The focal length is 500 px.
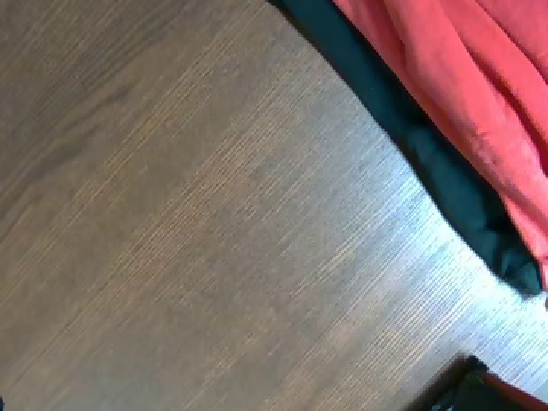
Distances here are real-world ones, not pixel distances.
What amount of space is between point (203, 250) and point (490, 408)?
0.276 metres

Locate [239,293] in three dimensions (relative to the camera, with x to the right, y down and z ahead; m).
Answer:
(-0.026, 0.064, 0.357)

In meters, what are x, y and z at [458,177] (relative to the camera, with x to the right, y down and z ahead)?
(0.126, -0.019, 0.354)

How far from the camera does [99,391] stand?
0.354 meters

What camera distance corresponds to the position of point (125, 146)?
1.076ft

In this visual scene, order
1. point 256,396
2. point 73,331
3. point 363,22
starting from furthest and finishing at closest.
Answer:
point 256,396
point 73,331
point 363,22

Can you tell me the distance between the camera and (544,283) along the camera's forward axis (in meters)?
0.370

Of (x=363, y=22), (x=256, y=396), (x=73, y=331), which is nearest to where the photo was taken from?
(x=363, y=22)

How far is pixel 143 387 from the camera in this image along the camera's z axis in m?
0.358

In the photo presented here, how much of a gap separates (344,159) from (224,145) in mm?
84

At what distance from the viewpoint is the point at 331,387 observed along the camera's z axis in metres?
0.381

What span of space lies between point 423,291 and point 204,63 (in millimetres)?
229

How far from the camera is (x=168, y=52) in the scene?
322 mm

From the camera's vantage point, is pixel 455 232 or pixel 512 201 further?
pixel 455 232

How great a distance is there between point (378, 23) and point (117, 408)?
324mm

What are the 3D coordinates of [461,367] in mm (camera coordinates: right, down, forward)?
(144, 126, 395)

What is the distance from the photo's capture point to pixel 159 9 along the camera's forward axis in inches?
12.50

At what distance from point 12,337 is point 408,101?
32.3 cm

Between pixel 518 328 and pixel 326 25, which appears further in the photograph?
pixel 518 328

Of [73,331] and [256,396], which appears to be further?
[256,396]

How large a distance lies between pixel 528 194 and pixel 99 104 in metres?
0.289

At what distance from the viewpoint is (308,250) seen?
35.9 centimetres

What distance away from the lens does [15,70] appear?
310mm
